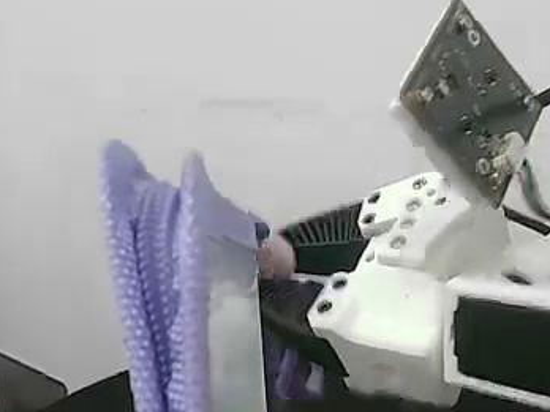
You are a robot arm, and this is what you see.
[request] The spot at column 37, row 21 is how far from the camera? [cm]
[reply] 125.8 cm
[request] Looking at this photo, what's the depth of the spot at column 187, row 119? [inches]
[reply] 42.3 in
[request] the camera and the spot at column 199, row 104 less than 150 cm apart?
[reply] yes
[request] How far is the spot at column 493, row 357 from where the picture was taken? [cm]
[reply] 23.6 cm
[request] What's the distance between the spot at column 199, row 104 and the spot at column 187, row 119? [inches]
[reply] 1.4 in
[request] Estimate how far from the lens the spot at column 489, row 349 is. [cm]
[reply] 23.7 cm
